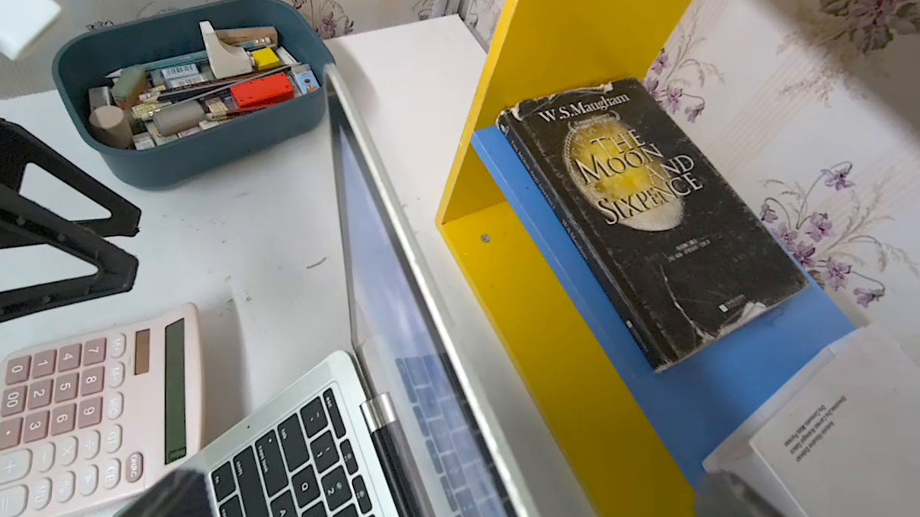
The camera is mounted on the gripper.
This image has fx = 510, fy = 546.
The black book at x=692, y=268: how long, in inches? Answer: 8 in
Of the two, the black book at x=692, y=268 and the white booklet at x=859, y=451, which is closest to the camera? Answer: The white booklet
